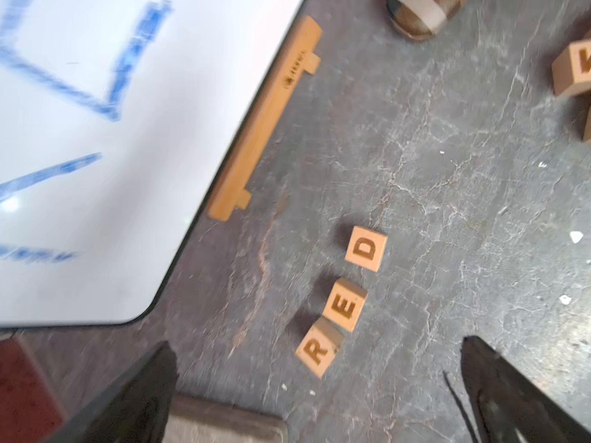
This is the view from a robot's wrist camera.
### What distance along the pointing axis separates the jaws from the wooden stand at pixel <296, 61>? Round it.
23 cm

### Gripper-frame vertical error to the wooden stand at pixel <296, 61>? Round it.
Up by 6 cm

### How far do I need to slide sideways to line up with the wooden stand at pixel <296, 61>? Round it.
Left by 2 cm

